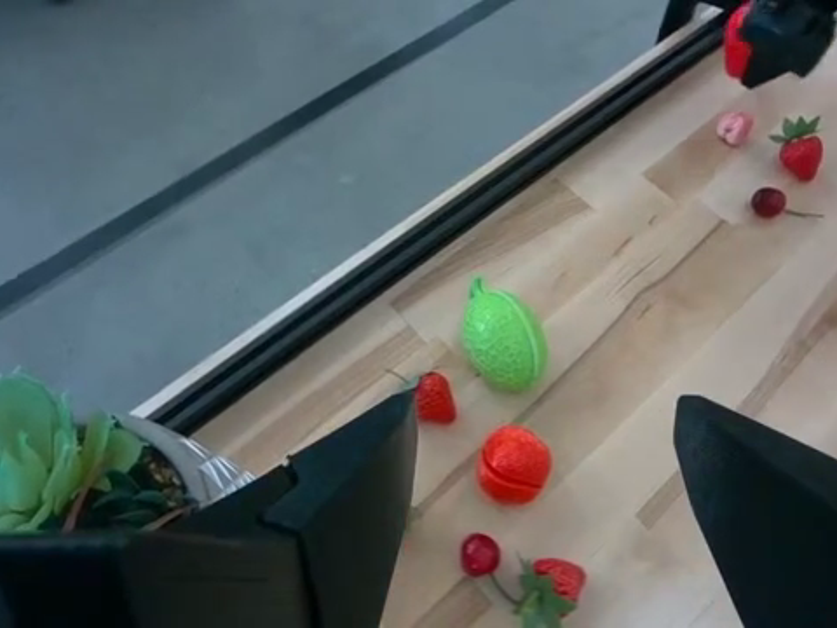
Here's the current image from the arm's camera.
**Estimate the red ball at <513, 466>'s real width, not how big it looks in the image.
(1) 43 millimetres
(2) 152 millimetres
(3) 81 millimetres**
1

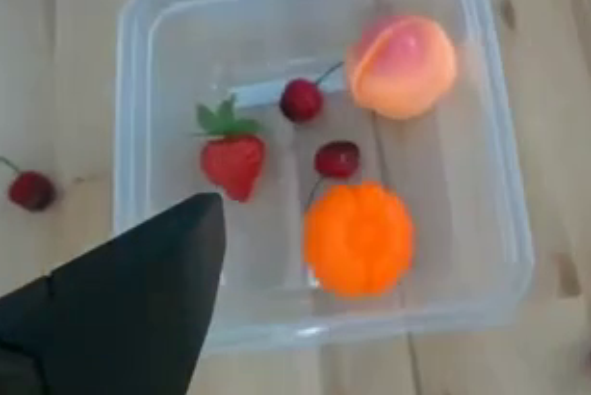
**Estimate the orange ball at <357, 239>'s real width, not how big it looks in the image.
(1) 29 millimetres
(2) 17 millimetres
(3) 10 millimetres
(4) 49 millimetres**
4

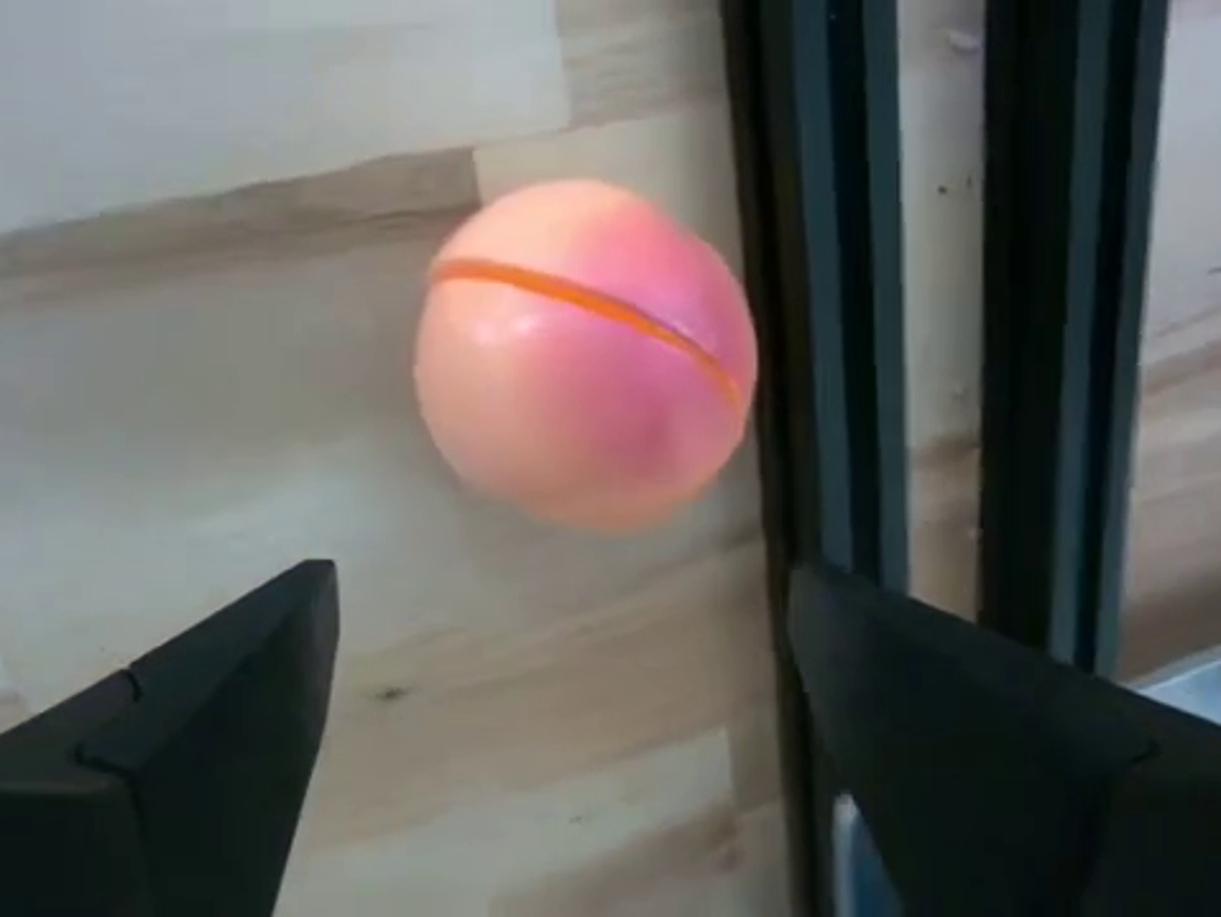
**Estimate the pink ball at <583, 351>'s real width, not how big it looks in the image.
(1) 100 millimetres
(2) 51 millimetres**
2

